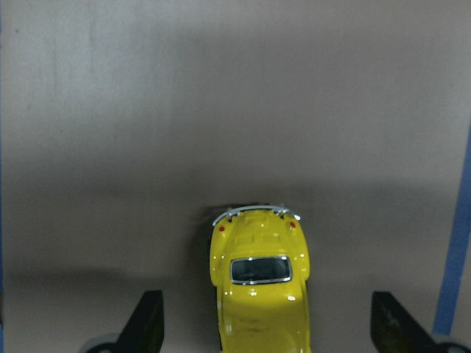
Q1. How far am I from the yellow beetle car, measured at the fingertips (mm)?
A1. 32 mm

